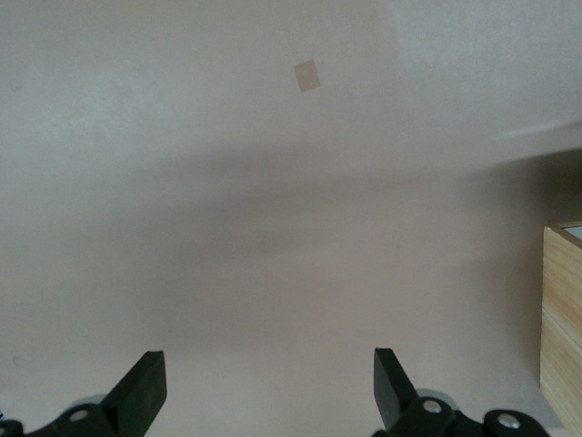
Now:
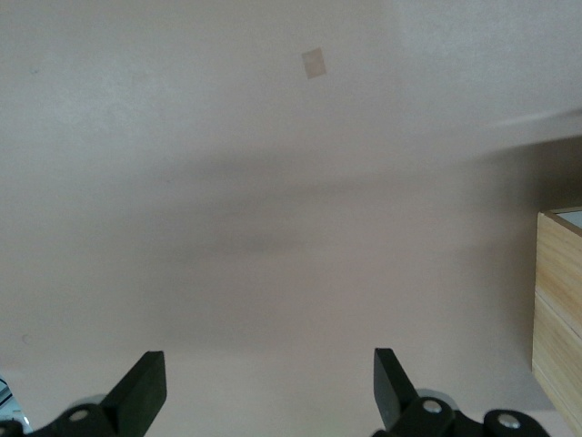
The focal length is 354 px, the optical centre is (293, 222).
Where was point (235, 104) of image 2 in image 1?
[226, 119]
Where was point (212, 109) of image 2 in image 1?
[202, 125]
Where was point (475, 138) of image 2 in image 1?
[477, 151]
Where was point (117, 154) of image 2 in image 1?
[105, 172]
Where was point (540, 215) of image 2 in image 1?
[546, 229]
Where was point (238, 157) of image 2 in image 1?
[230, 174]
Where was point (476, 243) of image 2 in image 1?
[479, 258]
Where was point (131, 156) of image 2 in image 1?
[119, 174]
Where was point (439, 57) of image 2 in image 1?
[438, 68]
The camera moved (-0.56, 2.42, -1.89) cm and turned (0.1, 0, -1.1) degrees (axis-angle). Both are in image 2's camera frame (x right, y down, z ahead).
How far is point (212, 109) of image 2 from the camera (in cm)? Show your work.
Same point in image 1: (202, 125)
Lens distortion: small
Corrected for the turn = (202, 125) rotated by (-0.1, 0, 1.1) degrees = (204, 124)
Disparity in y = 124 - 109 = 15 px
Pixels from centre = 124 - 222 = -98 px
Depth = (focal length · move down - pixels from centre · move ahead) / disparity = (354 · 2.42 - (-98) · (-1.89)) / 15 = (856.68 - 185.22) / 15 = 671.46 / 15 = 44.8 cm
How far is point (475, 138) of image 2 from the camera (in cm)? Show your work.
Same point in image 1: (477, 151)
Lens distortion: small
Corrected for the turn = (477, 151) rotated by (-0.1, 0, 1.1) degrees = (478, 155)
Disparity in y = 155 - 138 = 17 px
Pixels from centre = 155 - 222 = -67 px
Depth = (focal length · move down - pixels from centre · move ahead) / disparity = (354 · 2.42 - (-67) · (-1.89)) / 17 = (856.68 - 126.63) / 17 = 730.05 / 17 = 42.9 cm
